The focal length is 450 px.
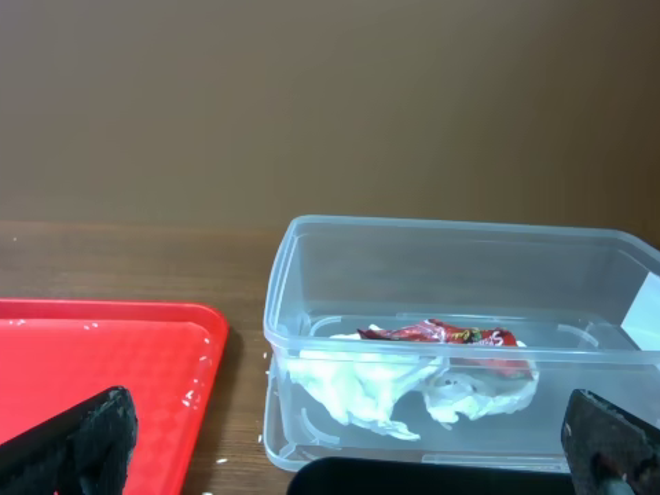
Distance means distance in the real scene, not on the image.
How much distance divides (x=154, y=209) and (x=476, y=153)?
0.440 metres

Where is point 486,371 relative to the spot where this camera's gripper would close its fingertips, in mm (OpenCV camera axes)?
(90, 40, 169)

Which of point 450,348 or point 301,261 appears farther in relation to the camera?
point 301,261

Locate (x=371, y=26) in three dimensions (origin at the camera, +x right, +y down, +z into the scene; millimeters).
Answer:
(49, -257, 514)

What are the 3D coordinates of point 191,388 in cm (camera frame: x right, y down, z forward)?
(-10.7, 10.9, 35.0)

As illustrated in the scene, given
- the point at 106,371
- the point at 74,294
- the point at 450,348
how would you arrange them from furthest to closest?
the point at 74,294 > the point at 106,371 > the point at 450,348

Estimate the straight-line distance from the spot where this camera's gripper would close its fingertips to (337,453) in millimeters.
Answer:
223

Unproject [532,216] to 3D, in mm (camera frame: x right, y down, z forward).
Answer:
(285, -43, 613)

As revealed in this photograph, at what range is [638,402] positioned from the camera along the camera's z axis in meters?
0.261

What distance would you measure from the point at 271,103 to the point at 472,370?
1.365ft

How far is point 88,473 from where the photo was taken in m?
0.082

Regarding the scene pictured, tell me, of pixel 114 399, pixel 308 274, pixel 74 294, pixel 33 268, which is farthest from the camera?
pixel 33 268

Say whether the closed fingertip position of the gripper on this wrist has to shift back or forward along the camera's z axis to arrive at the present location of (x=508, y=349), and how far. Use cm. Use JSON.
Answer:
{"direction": "forward", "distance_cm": 15.1}

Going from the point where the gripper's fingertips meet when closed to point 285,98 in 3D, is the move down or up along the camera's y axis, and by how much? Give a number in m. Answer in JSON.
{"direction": "up", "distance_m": 0.218}

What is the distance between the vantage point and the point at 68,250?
0.552m

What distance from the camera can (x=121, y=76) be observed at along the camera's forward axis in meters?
0.545

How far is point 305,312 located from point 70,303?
0.717 feet

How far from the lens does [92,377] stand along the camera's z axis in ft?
1.177

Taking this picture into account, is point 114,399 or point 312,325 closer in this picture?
point 114,399

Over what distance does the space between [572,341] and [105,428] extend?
1.404ft

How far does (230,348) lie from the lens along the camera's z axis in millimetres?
397

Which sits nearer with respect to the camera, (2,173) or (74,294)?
(74,294)

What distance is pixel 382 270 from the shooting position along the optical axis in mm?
430

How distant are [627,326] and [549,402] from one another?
7.08 inches

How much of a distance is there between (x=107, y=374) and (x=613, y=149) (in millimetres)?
631

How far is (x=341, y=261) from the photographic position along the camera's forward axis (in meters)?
0.420

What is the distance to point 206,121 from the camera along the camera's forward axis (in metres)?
0.567
